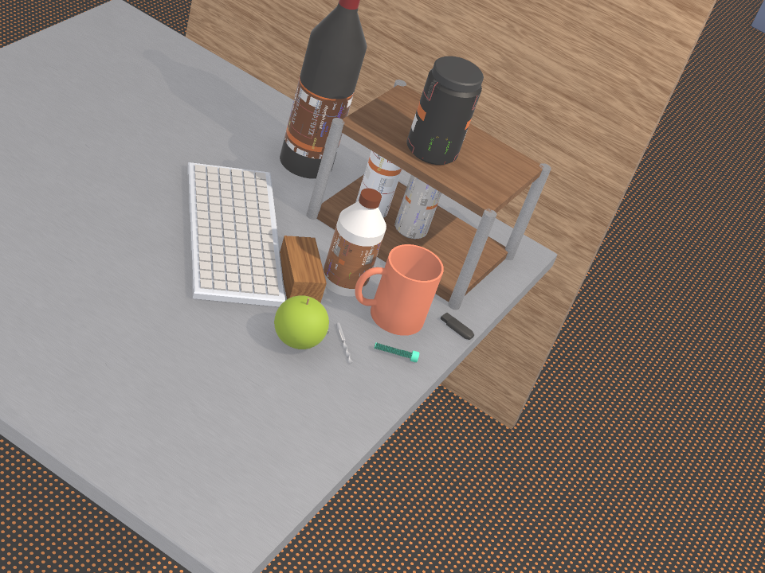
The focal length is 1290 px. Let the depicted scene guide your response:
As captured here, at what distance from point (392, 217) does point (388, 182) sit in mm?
84

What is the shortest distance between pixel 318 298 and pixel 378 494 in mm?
717

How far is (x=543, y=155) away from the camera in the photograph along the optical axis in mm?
2326

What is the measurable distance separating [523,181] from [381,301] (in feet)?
0.925

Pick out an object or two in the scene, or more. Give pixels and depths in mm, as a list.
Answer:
- bottle (355, 243): 1819 mm

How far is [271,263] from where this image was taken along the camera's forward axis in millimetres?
1867

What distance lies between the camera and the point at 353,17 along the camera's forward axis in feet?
6.301

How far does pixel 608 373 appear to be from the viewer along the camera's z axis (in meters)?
2.883

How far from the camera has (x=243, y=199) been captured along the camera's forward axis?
1964 mm

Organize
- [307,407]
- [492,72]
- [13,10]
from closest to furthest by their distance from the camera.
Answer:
[307,407], [492,72], [13,10]

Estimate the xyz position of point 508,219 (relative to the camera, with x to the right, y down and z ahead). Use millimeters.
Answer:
(236, -127, 2431)

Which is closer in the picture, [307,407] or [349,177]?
[307,407]

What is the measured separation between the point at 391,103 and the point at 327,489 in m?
0.650

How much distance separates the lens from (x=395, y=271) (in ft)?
5.866

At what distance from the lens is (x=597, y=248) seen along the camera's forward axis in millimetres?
2361

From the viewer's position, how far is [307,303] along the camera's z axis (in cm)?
174.0

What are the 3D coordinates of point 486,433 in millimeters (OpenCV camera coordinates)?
(213, 301, 2644)

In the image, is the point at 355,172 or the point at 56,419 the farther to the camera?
the point at 355,172
